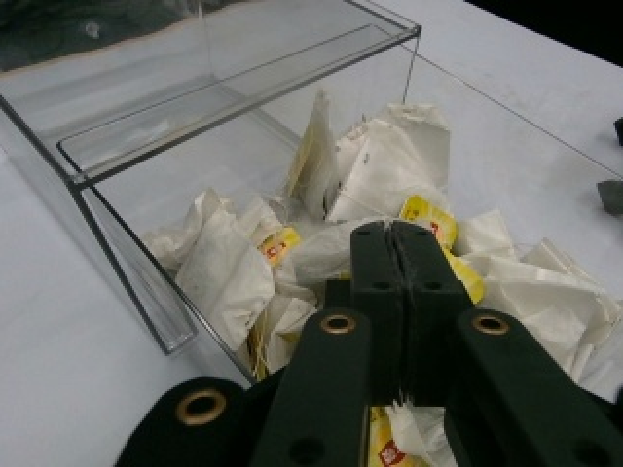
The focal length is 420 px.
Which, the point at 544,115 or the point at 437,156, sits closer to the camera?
the point at 437,156

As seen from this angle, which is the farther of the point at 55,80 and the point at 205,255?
the point at 55,80

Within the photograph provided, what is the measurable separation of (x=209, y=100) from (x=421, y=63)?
9.7cm

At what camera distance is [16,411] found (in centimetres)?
18.7

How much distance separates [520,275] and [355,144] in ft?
0.29

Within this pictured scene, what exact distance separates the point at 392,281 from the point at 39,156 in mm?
114

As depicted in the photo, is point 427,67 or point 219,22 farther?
point 219,22

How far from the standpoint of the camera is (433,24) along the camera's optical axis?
0.44m

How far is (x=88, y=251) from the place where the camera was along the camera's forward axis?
23.6 cm

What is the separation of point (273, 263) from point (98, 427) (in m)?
0.10

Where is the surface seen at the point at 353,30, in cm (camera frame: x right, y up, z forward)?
(2.0, 9.5, 19.6)

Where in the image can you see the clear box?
[226,104]

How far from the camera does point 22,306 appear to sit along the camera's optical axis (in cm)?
21.7

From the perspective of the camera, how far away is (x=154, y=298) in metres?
0.17

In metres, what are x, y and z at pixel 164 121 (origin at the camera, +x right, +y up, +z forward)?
(-0.047, 0.036, 0.140)

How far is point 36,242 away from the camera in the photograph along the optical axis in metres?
0.24

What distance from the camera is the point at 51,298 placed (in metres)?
0.22

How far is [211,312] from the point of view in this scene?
156 millimetres
